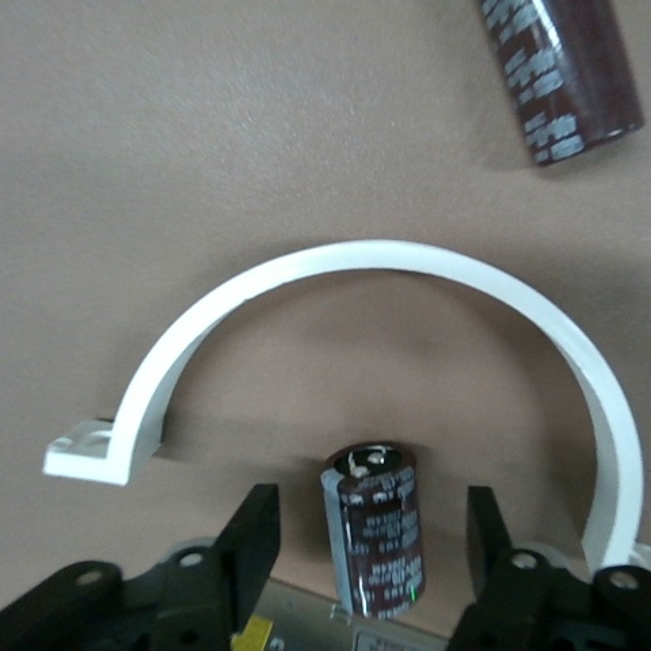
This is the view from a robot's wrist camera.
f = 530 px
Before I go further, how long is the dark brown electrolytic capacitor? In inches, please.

Roughly 2.1 inches

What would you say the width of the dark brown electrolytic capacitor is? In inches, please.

Roughly 1.1 inches

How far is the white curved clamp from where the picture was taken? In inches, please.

Roughly 5.6 inches

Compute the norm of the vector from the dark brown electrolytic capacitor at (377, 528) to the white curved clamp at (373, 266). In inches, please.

Roughly 3.0 inches

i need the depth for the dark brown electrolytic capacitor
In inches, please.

Roughly 6.0 inches

